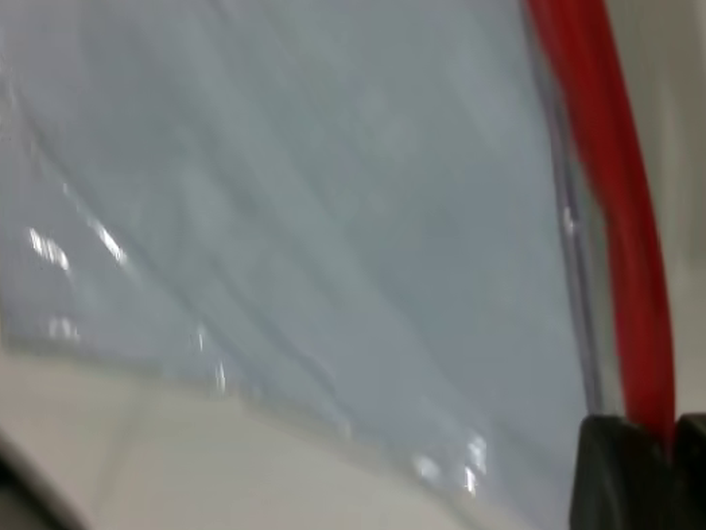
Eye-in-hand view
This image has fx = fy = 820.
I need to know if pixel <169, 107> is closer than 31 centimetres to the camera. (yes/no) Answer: yes
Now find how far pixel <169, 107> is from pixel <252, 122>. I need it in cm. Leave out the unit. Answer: 2.9
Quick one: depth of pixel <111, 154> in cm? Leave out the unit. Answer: 25.1
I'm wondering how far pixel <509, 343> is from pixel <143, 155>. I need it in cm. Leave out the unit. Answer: 12.1
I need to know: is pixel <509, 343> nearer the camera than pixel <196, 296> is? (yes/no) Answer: yes
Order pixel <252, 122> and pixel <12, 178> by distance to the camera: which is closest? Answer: pixel <252, 122>
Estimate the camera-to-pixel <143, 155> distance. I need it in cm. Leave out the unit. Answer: 24.6
